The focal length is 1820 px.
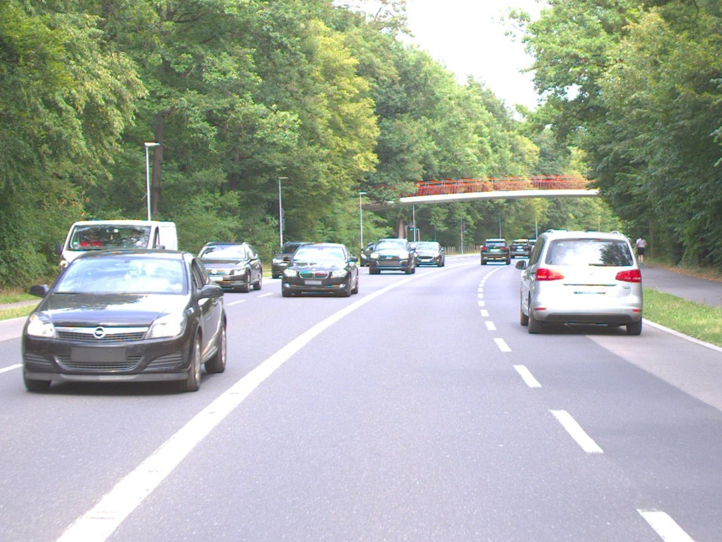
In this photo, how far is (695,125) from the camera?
55.8 m

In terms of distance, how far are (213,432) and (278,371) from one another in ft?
22.4

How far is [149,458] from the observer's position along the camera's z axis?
1278 cm

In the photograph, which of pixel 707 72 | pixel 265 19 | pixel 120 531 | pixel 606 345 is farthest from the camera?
pixel 265 19

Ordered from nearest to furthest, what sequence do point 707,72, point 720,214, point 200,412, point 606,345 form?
point 200,412, point 606,345, point 707,72, point 720,214

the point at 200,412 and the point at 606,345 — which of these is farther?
the point at 606,345

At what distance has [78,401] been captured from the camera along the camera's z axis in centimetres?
1734

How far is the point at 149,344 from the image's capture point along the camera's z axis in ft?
59.5

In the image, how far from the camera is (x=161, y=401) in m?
17.5

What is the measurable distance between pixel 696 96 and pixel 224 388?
1567 inches

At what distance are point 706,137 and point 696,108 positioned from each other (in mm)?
948

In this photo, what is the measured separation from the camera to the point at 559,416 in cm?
1590

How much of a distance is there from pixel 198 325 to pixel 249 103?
56345mm

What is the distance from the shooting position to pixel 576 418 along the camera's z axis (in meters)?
15.8

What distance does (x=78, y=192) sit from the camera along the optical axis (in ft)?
237

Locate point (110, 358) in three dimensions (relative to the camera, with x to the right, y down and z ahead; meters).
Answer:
(-2.52, 0.87, 18.32)

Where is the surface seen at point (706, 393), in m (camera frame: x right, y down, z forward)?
(3.49, 1.23, 18.26)

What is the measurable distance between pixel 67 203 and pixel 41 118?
813 inches

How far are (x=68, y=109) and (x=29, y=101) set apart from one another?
436 centimetres

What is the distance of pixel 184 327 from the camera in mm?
18607

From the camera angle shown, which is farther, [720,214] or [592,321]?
[720,214]

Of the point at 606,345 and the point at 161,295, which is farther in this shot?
the point at 606,345

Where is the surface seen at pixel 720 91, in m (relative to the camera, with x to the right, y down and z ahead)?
(11.20, -5.57, 56.40)
